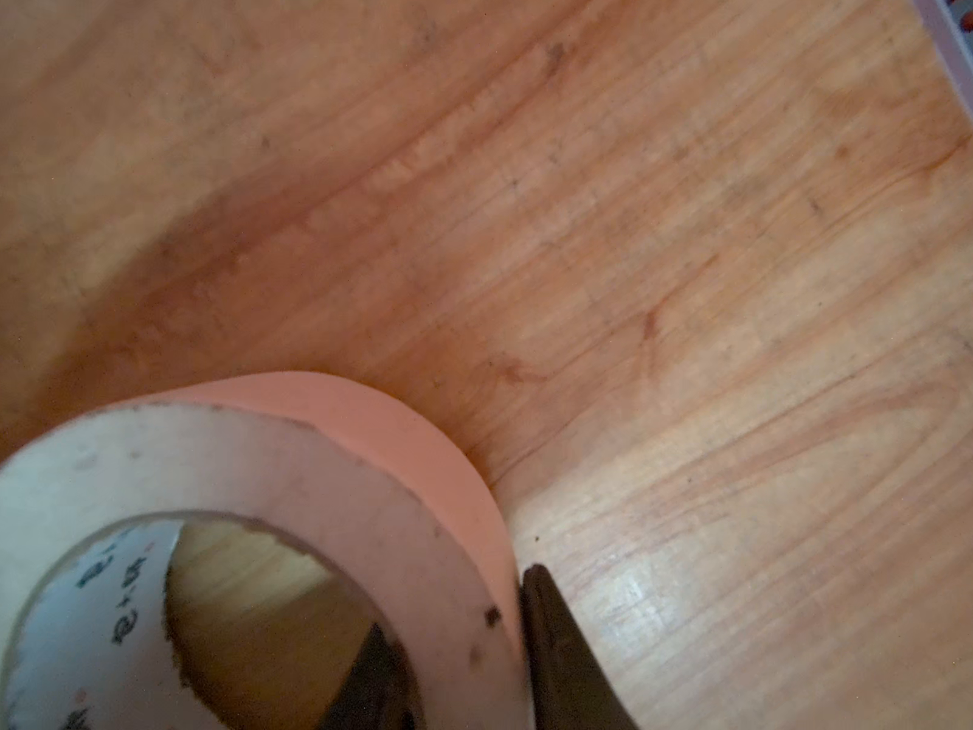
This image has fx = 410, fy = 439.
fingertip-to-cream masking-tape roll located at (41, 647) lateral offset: left: 3.2 inches
